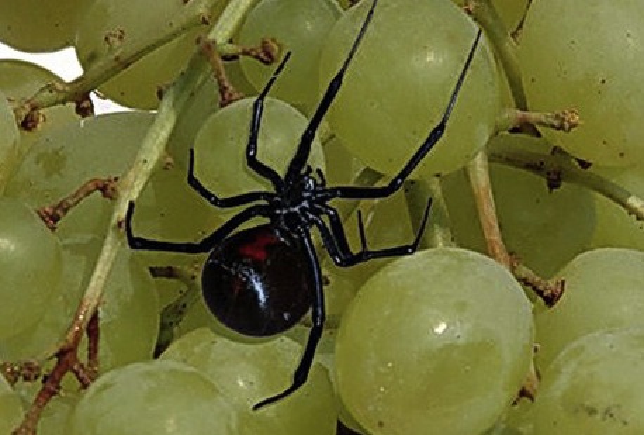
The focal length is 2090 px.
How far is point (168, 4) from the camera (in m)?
0.221
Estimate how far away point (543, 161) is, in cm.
20.7
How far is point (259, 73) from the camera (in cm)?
20.6
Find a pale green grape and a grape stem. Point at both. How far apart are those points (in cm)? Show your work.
Pale green grape: pixel (260, 382), depth ~ 18.8 cm
Grape stem: pixel (497, 237), depth ~ 19.5 cm
Gap in the image plane ~ 2.5 cm
Depth gap = 19.5 - 18.8 = 0.7 cm
Distance = sqrt(gap in the image plane**2 + depth gap**2) = sqrt(2.5**2 + 0.7**2) = 2.6 cm
